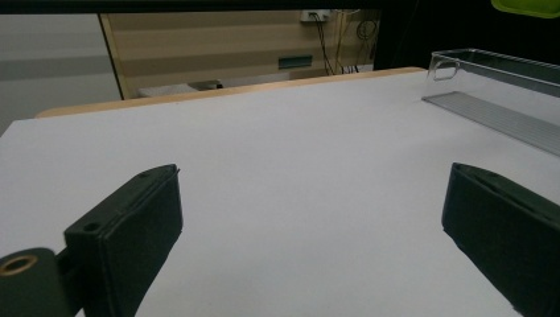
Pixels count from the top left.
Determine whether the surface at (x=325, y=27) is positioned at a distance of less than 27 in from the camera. No
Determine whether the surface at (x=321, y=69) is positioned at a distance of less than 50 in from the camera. No
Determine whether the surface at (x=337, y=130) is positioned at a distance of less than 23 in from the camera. Yes
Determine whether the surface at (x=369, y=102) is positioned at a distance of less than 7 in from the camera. No
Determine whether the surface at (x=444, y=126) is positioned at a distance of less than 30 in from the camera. Yes
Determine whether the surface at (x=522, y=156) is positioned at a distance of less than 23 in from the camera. Yes
